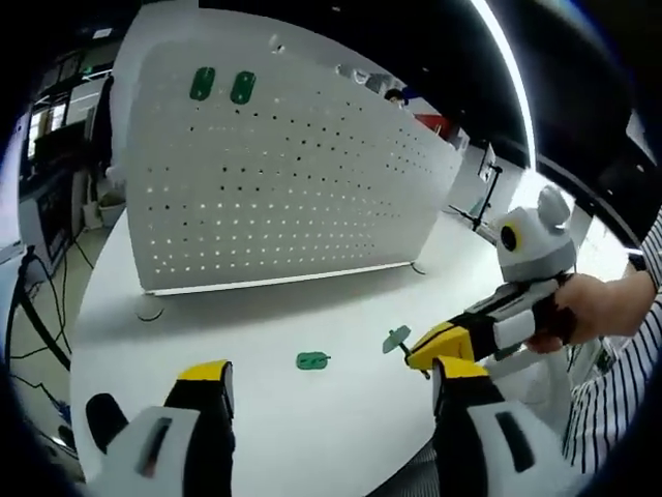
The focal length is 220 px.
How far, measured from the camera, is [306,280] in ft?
1.457

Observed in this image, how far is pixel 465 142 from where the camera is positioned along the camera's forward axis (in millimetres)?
3806

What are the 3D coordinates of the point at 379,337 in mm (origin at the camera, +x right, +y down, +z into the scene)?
(84, 139, 366)

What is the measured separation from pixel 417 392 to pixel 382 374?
0.068 metres

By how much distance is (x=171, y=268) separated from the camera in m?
0.272

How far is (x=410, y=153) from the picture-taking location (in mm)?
392

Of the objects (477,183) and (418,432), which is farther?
(477,183)

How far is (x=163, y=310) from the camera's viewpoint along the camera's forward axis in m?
0.262

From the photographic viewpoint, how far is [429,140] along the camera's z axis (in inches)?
15.57

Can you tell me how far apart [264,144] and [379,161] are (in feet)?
0.692

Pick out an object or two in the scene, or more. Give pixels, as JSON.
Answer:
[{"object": "ceiling light strip", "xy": [509, 63]}]

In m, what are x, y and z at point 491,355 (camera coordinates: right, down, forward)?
(0.381, 0.229, 0.378)

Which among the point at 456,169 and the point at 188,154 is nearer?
the point at 188,154

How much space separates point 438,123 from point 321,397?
486.7 cm

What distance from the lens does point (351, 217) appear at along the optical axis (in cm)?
41.5

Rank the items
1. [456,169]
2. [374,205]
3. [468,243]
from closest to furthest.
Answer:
[374,205]
[456,169]
[468,243]

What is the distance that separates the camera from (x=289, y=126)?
0.253m

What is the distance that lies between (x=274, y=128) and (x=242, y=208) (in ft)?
0.398
